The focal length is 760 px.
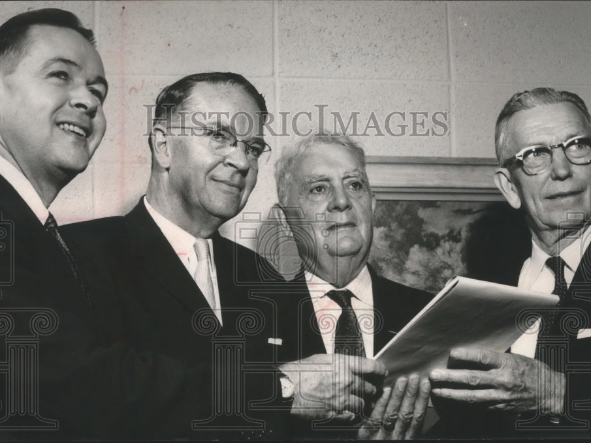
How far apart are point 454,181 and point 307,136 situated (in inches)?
26.0

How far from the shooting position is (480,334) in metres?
2.97

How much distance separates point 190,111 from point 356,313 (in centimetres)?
106

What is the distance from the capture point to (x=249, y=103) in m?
3.13

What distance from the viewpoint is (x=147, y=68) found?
124 inches

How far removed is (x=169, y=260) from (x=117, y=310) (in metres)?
0.28

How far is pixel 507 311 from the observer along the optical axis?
2964mm

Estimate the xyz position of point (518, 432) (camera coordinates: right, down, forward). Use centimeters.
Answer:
(90, 86, 310)

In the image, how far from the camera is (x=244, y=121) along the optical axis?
3.10 metres

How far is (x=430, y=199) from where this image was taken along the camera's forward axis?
127 inches

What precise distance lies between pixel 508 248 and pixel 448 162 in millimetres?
444

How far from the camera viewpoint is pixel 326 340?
3039 millimetres

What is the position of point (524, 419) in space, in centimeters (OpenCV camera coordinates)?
(93, 80, 310)

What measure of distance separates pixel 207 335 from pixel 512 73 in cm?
173

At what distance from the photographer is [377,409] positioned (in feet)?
9.80

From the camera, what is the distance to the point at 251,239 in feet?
10.2

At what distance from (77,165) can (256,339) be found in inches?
39.4

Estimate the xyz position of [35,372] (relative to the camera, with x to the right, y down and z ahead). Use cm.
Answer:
(-99, 57, 288)
